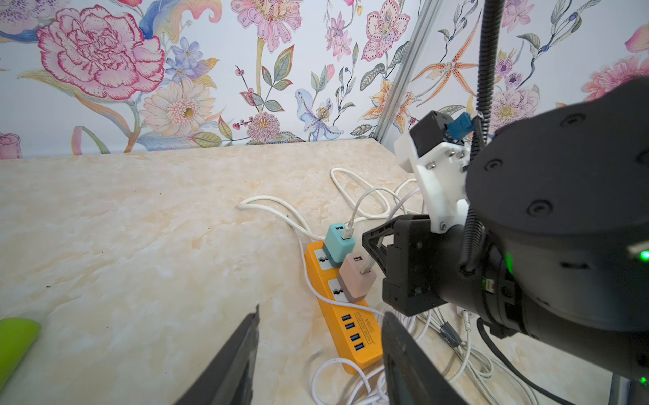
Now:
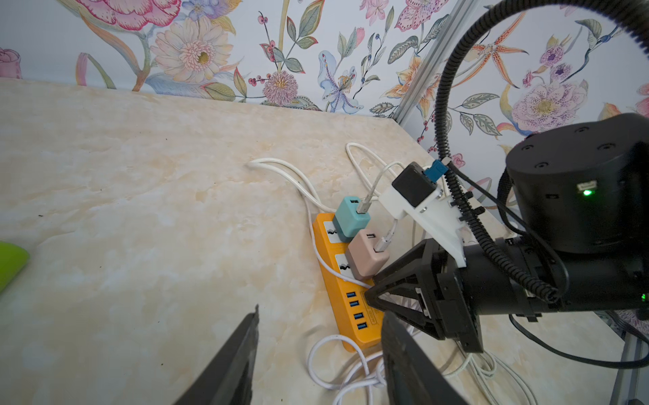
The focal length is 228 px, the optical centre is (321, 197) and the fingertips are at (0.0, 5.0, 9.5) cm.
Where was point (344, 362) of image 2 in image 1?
[346, 385]
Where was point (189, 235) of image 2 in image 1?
[188, 283]
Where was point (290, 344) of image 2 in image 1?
[293, 374]
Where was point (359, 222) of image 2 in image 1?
[345, 247]
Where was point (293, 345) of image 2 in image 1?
[296, 375]
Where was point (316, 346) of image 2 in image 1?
[318, 371]
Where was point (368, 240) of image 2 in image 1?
[355, 263]
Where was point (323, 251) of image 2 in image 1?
[315, 279]
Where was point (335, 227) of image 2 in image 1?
[326, 254]
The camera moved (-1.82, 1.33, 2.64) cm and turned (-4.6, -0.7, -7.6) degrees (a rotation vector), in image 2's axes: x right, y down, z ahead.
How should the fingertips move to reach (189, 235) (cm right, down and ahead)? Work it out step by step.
Match in image 1: (188, 283)
Lens distortion: small, but non-square pixels can throw off triangulation
Depth ≈ 27.0 cm
Right of the camera ≈ -15.6 cm
Down from the camera ≈ 4.3 cm
From the fingertips = (right, down, depth) - fingertips = (-15.6, 4.3, 27.0) - (0.0, 5.0, 9.5) = (-15.6, -0.7, 17.5) cm
If I closed now, would that point be between the fingertips? no
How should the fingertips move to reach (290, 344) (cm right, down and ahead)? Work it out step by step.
Match in image 1: (293, 374)
Lens distortion: small, but non-square pixels can throw off triangulation
Depth ≈ 23.2 cm
Right of the camera ≈ -3.1 cm
Down from the camera ≈ 14.0 cm
From the fingertips = (right, down, depth) - fingertips = (-3.1, 14.0, 23.2) - (0.0, 5.0, 9.5) = (-3.1, 9.0, 13.7) cm
If I closed now, would that point be between the fingertips? no
